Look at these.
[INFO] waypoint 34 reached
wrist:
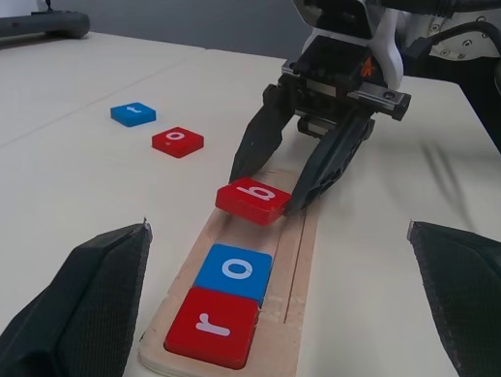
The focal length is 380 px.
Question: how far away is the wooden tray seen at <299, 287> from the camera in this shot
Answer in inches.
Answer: The camera is 7 inches from the wooden tray seen at <299, 287>.

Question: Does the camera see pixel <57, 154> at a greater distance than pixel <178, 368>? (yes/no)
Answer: yes

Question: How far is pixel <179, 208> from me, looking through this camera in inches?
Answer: It's 9 inches away.

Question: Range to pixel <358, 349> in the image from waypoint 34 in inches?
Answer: Maybe 6 inches.

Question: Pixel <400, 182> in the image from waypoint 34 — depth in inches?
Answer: That's 11 inches.

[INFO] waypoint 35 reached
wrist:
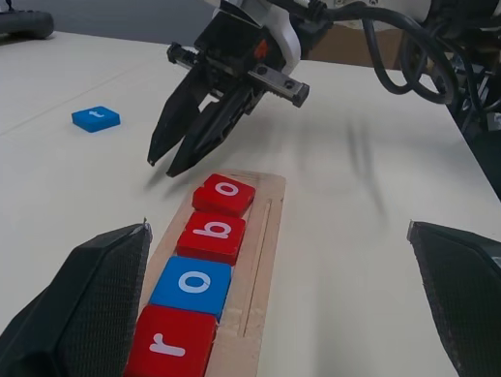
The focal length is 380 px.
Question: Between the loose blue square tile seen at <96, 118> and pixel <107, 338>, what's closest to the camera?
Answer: Pixel <107, 338> sits closer.

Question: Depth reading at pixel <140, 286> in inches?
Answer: About 4 inches from the camera.

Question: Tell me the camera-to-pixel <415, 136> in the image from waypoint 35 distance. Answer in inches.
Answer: Looks like 14 inches.

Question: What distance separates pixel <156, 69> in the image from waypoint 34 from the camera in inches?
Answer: Roughly 20 inches from the viewpoint.

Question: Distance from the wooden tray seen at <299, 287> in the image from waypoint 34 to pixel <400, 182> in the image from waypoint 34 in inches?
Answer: Best guess: 6 inches.

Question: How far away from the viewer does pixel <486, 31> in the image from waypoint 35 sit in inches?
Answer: I'd say 11 inches.

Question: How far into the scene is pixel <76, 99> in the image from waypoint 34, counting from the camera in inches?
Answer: Roughly 15 inches.

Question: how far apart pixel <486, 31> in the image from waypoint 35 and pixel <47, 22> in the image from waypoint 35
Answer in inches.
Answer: Best guess: 25 inches.

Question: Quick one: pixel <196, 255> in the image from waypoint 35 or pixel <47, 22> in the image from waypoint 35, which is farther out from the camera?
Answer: I think pixel <47, 22> in the image from waypoint 35.

